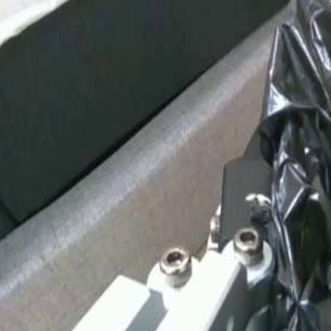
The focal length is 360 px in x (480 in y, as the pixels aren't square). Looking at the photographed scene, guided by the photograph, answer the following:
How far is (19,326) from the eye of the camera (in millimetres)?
414

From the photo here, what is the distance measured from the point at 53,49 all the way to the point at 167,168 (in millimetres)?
154

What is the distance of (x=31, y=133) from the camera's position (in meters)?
0.36

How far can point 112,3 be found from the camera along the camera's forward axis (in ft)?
1.15

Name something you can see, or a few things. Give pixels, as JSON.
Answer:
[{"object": "black bag liner", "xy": [314, 131]}]

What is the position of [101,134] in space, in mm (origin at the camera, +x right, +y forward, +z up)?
(-67, 403, 25)

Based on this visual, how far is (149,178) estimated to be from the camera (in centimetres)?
41.5

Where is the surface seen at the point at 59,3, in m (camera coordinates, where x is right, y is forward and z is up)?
(-0.087, 0.317, 0.102)

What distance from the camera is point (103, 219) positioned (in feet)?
1.32

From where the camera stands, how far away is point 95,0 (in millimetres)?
342

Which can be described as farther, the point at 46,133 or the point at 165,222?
the point at 165,222

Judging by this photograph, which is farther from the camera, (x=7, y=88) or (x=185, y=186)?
(x=185, y=186)

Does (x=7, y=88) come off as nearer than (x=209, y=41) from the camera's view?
Yes

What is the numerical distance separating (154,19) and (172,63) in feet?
0.15

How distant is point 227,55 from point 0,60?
0.833 ft

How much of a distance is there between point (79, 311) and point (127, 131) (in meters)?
0.17

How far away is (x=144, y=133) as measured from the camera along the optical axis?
42.5 centimetres

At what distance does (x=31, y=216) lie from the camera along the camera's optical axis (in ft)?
1.32
